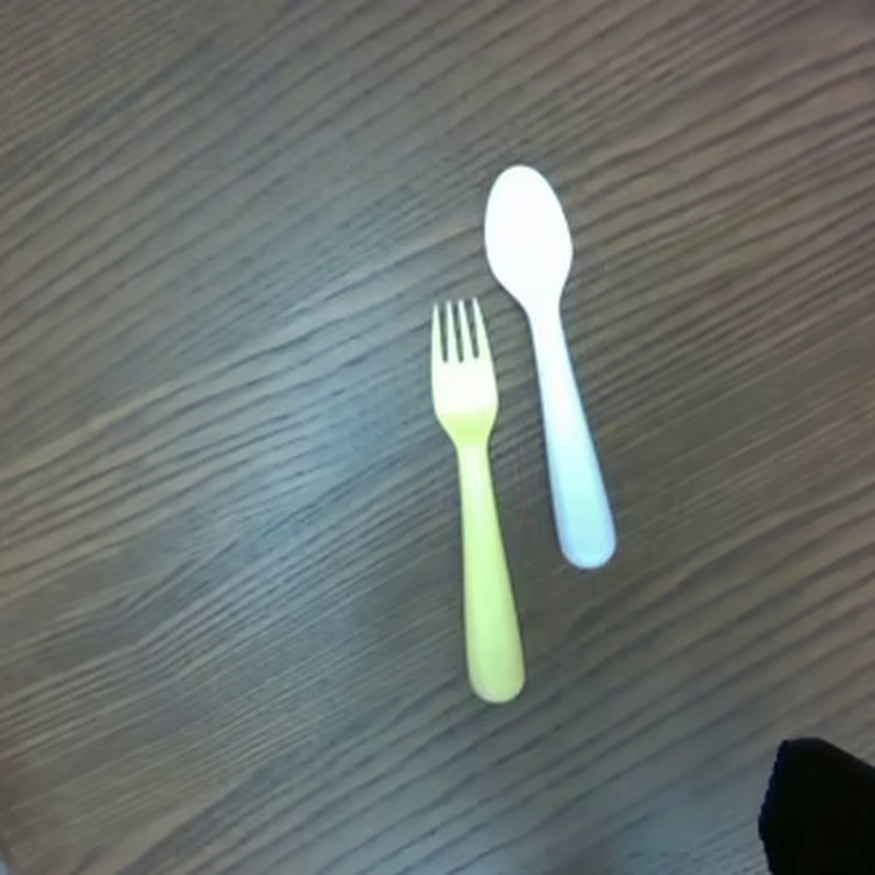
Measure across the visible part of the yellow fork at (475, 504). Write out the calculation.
Real size ≈ 16.3 cm
Edge pixels: (455, 302), (495, 701)
Apparent size = √((495 - 455)² + (701 - 302)²) = 401 px
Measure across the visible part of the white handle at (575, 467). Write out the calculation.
Real size ≈ 10.5 cm
Edge pixels: (549, 308), (592, 567)
Apparent size = √((592 - 549)² + (567 - 308)²) = 263 px
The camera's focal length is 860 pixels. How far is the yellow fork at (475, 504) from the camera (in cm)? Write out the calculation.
Depth = focal length × real size / apparent size = 860 × 16.3 / 401 = 35.0 cm
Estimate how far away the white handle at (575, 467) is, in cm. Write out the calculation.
Depth = focal length × real size / apparent size = 860 × 10.5 / 263 = 34.3 cm
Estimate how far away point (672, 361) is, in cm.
34.5
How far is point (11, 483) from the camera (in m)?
0.37
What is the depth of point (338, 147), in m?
0.36
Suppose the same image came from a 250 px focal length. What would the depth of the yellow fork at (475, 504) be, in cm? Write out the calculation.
Depth = focal length × real size / apparent size = 250 × 16.3 / 401 = 10.2 cm
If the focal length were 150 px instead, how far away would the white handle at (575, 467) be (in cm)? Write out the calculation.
Depth = focal length × real size / apparent size = 150 × 10.5 / 263 = 6.0 cm
